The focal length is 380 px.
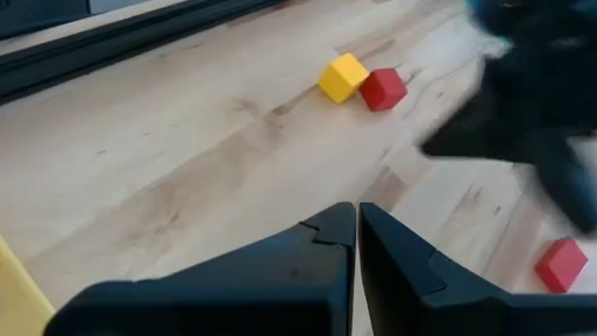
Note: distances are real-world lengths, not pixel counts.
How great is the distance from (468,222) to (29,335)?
33.6 cm

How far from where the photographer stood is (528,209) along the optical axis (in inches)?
15.48

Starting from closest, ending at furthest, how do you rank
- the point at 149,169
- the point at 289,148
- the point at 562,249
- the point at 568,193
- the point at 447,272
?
the point at 447,272 < the point at 568,193 < the point at 149,169 < the point at 289,148 < the point at 562,249

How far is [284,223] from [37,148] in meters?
0.167

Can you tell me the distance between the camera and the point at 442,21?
0.500 m

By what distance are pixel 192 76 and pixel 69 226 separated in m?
0.143

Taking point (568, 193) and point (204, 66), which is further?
point (204, 66)

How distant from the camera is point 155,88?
0.293m

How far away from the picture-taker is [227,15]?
1.143 feet

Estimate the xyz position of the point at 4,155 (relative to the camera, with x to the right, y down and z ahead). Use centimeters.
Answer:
(-17.7, -0.8, 23.6)

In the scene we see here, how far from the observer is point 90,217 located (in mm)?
238

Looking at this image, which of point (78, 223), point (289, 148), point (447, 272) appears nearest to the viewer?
point (447, 272)

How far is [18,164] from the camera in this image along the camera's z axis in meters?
0.237

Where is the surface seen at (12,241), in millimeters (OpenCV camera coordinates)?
(-158, 40, 219)

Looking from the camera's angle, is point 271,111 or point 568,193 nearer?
point 568,193

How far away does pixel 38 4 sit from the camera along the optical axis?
612mm

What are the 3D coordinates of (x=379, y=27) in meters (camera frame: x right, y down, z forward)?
(0.097, -0.168, 0.438)

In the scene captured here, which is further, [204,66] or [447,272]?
[204,66]

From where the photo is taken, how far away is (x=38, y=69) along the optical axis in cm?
25.5

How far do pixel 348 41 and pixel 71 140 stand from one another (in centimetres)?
28.0

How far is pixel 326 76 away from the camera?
13.71 inches

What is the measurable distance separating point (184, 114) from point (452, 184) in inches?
10.12

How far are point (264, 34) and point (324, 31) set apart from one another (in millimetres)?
70
